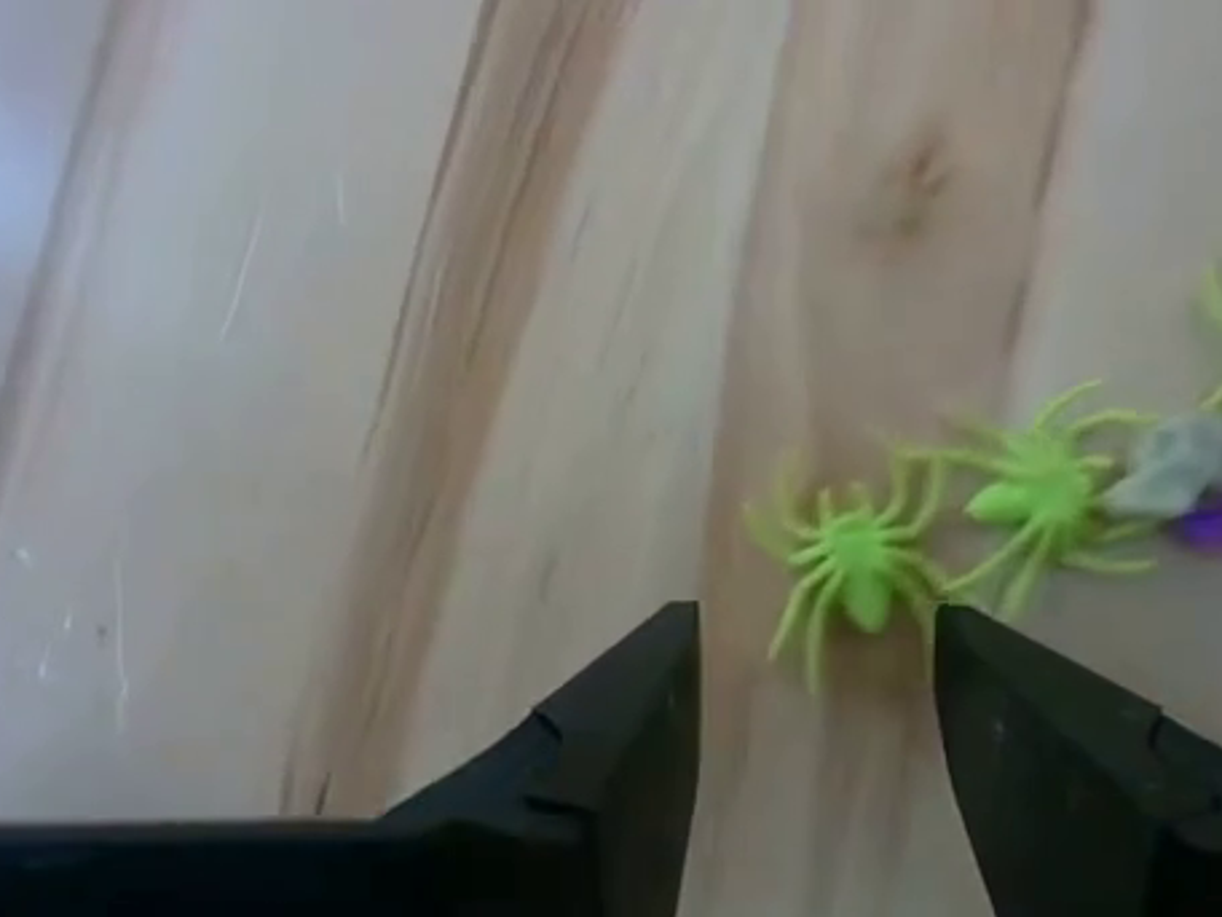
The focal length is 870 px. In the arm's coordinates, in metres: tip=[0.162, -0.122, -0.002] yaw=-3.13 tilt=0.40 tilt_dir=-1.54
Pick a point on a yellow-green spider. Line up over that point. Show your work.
Yellow-green spider: pixel (853, 559)
Where the gripper would land: (817, 634)
Gap right in the picture ≈ 0.005 m
Gap up in the picture ≈ 0.010 m
Picture right, in the arm's axes = (cos(yaw), sin(yaw)) = (cos(-3.13), sin(-3.13)) = (-1.000, -0.012)
Picture up, in the arm's axes = (-sin(yaw), cos(yaw)) = (0.012, -1.000)
Move = gap right * picture right + gap up * picture up = 0.005 * (-1.000, -0.012) + 0.010 * (0.012, -1.000) = (-0.005, -0.010) m
Target = tip + move = (0.162, -0.122) + (-0.005, -0.010) = (0.157, -0.132) m
Length of the move = sqrt((-0.005)^2 + (-0.010)^2) = 0.011 m
Lined up before the move (within 0.02 m)? 0.011 < 0.02, so yes
